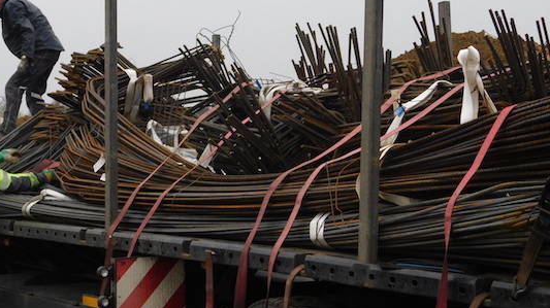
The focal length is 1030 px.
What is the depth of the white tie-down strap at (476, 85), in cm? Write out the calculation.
Endpoints: (458, 52), (478, 116)
Actual size ≈ 29.7 cm
Apparent size = √((478 − 458)² + (116 − 52)²) = 67 px
Depth = focal length × actual size / apparent size = 1030 × 29.7 / 67 = 456.6 cm
